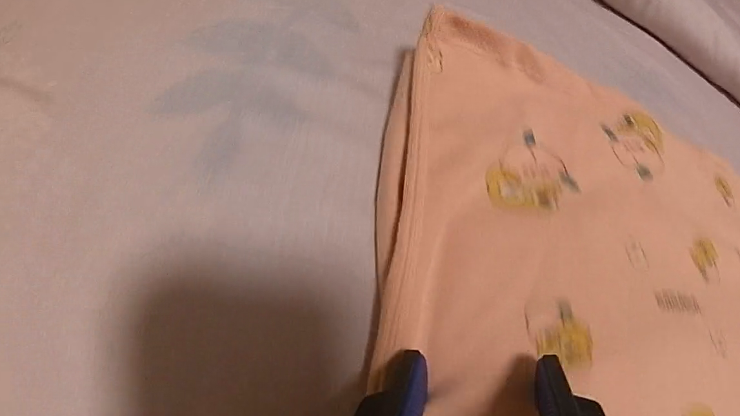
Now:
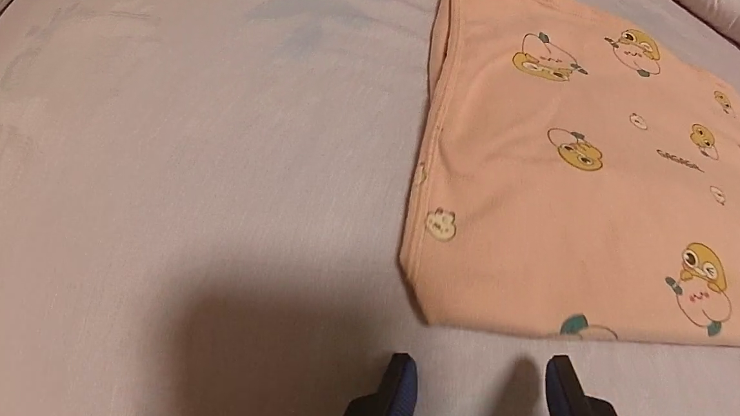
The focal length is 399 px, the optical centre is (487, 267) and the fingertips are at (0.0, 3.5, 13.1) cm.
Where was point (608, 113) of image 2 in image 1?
[602, 254]
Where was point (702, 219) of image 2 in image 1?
[701, 380]
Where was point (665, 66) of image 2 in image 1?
[667, 157]
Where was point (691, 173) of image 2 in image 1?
[691, 321]
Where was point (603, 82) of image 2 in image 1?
[597, 200]
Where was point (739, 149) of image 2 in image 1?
[737, 258]
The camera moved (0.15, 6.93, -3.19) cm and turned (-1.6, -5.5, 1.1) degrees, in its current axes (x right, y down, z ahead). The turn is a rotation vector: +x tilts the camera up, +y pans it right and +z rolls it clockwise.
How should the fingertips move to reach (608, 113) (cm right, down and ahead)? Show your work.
Same point in image 1: (602, 254)
Lens distortion: too large to triangulate
Depth ≈ 19.0 cm
Right of the camera ≈ 6.3 cm
Down from the camera ≈ -8.0 cm
From the fingertips = (right, down, depth) - fingertips = (6.3, -8.0, 19.0) - (0.0, 3.5, 13.1) = (6.3, -11.5, 5.9) cm
Between the fingers? no
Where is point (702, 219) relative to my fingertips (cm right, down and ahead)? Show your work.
Same point in image 1: (701, 380)
Lens distortion: too large to triangulate
Depth ≈ 18.6 cm
Right of the camera ≈ 11.3 cm
Down from the camera ≈ -2.5 cm
From the fingertips = (right, down, depth) - fingertips = (11.3, -2.5, 18.6) - (0.0, 3.5, 13.1) = (11.3, -6.0, 5.5) cm
Between the fingers? no
